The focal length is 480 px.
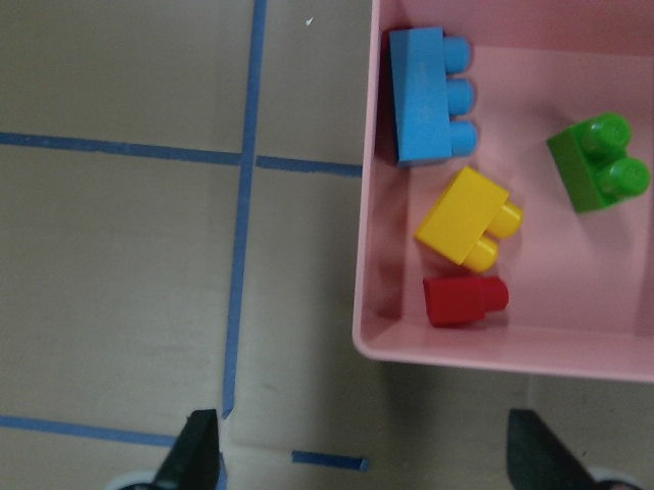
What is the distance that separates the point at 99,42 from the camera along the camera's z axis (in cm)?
37.7

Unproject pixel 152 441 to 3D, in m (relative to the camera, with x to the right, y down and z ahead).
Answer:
(-0.151, 0.164, 0.395)

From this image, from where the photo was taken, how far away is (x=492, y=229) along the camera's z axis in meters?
0.359

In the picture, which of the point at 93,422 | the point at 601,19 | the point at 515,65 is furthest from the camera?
the point at 93,422

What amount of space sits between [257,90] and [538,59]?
21.4 cm

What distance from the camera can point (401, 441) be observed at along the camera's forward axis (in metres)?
0.386

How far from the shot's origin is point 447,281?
0.357 metres

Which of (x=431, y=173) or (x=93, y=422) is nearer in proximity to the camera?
(x=431, y=173)

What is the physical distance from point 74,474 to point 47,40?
1.168ft

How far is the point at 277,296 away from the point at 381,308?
0.083m

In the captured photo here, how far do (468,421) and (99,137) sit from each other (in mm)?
372

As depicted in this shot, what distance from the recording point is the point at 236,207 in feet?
1.249

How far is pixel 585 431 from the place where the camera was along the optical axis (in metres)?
0.379

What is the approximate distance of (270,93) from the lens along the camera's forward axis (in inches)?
14.69

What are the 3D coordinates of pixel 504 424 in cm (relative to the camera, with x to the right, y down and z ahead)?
(13.5, 14.4, 38.1)

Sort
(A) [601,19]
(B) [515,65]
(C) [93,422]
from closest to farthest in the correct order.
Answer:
(A) [601,19], (B) [515,65], (C) [93,422]

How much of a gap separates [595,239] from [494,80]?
144 mm

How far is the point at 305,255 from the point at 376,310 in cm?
7.1

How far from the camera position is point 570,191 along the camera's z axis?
360 mm

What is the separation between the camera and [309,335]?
0.383 m

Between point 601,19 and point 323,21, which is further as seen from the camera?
point 323,21

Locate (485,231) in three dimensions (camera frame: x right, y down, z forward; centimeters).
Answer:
(11.4, -1.0, 36.3)
